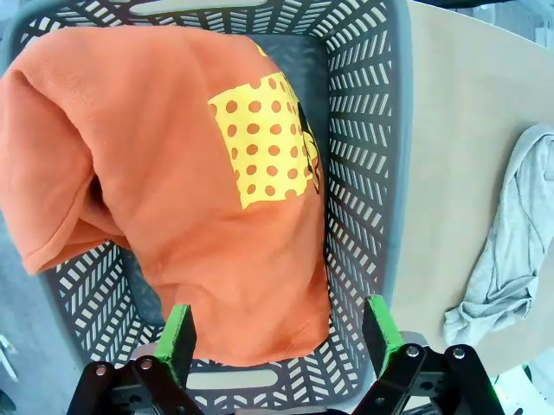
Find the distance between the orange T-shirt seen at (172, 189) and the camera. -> 15.2 centimeters
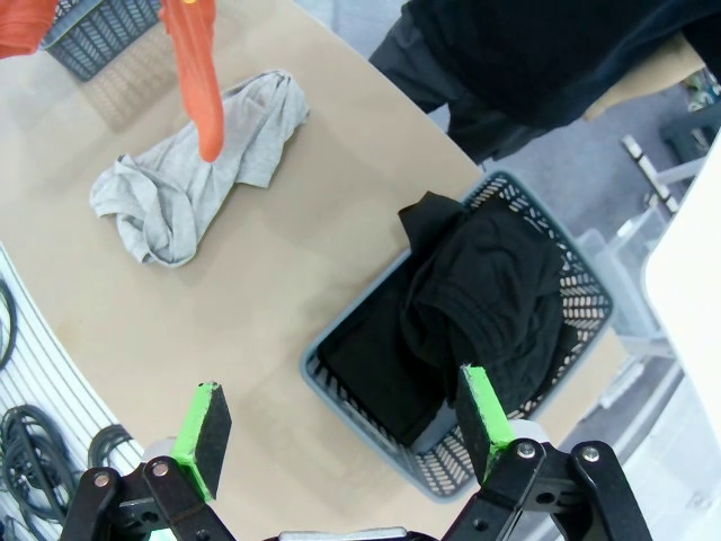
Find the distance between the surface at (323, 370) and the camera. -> 40.5 centimeters
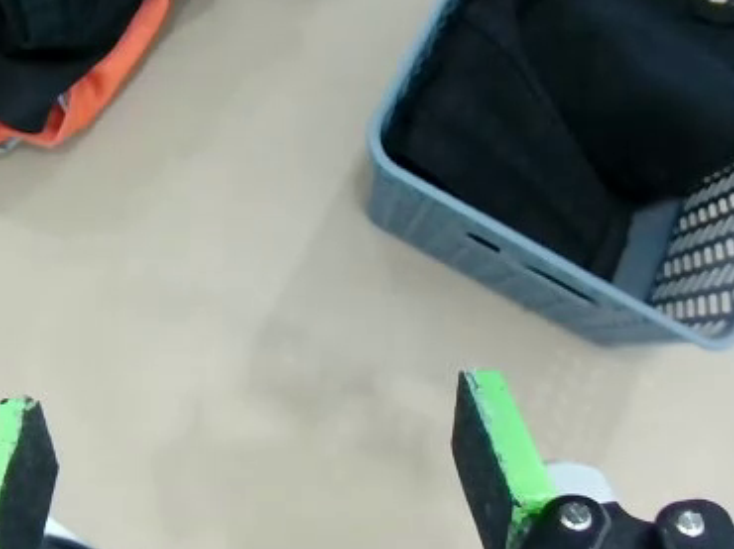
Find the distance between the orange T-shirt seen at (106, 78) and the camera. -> 42.7 centimeters
